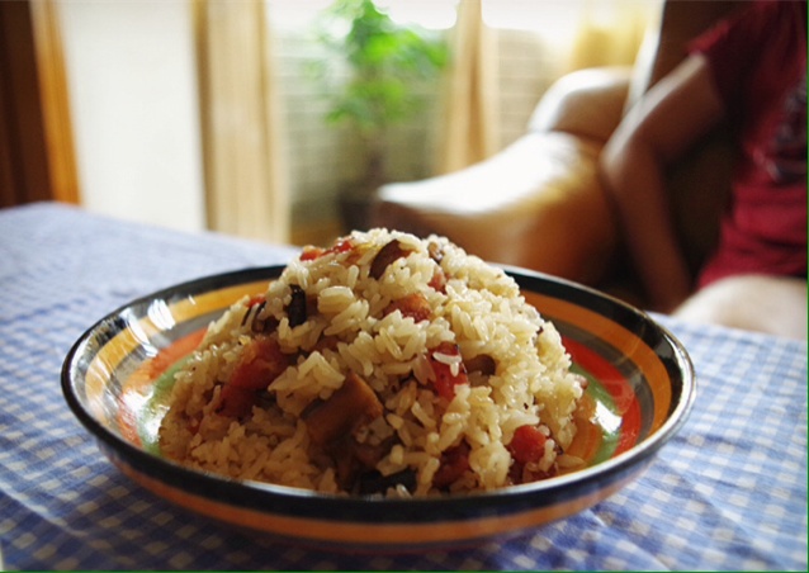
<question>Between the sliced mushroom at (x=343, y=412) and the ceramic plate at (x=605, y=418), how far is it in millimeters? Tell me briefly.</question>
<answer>Estimated: 111mm.</answer>
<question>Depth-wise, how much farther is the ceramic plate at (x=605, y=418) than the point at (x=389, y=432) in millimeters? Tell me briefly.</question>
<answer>It's 58mm farther away.</answer>
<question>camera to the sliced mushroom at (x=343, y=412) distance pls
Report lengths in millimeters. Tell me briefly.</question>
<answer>The camera is 349mm from the sliced mushroom at (x=343, y=412).</answer>
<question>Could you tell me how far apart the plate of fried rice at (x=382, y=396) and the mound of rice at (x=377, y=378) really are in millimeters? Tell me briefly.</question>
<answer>6mm</answer>
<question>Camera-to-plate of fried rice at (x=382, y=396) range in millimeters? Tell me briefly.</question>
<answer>It's 359mm away.</answer>
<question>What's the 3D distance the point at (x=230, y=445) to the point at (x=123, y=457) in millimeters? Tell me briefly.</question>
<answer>Close to 43mm.</answer>
